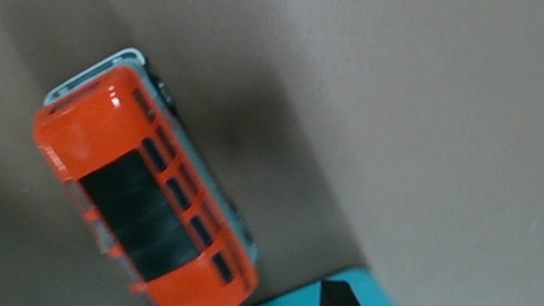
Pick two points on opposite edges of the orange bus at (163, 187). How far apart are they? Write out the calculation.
Actual span ≈ 5.5 cm
Opposite edges: (92, 231), (205, 163)
Span in the image = √((205 - 92)² + (231 - 163)²) = 132 px
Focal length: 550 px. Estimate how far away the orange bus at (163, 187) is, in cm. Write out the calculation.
Depth = focal length · actual span / span in the image = 550 · 5.5 / 132 = 22.9 cm
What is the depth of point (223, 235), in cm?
22.5
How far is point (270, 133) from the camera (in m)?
0.26
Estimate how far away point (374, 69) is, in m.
0.25
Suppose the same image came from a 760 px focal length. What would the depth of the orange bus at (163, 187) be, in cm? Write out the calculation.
Depth = focal length · actual span / span in the image = 760 · 5.5 / 132 = 31.7 cm
